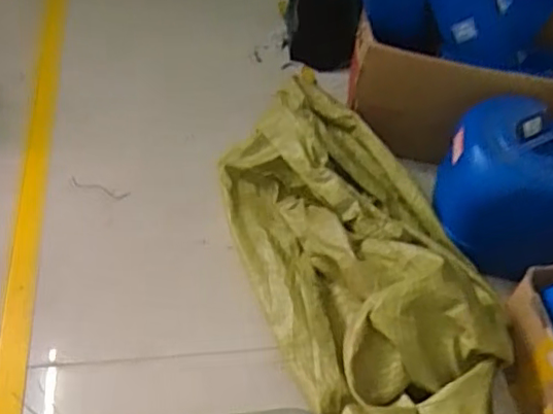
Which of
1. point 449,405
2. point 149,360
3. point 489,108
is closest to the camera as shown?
point 449,405

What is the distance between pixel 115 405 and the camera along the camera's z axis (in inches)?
42.79

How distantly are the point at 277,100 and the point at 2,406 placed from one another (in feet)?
3.096

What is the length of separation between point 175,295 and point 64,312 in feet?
0.807

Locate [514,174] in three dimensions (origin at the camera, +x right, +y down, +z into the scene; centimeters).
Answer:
(44.8, -6.1, 121.1)

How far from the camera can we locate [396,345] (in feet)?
3.503

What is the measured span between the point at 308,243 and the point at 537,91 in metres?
0.610

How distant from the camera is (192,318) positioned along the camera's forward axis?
1.348 meters

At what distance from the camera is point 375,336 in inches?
42.80

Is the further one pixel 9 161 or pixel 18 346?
pixel 9 161

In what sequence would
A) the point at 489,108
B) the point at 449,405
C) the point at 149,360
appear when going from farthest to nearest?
the point at 489,108 → the point at 149,360 → the point at 449,405

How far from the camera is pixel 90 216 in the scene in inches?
57.14

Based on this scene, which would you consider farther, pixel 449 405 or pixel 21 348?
pixel 21 348

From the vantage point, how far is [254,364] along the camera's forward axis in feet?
3.855

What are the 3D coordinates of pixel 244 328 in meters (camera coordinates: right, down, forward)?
(-0.068, 0.252, 1.286)

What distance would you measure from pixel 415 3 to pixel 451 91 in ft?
0.723

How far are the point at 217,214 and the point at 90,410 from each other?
502mm

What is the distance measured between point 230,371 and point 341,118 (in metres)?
0.661

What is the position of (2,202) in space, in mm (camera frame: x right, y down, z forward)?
(-629, -10, 1384)

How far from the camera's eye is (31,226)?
1.335 metres

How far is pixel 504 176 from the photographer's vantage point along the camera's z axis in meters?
1.218

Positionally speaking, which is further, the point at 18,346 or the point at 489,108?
the point at 489,108

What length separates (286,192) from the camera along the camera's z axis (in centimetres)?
141.8
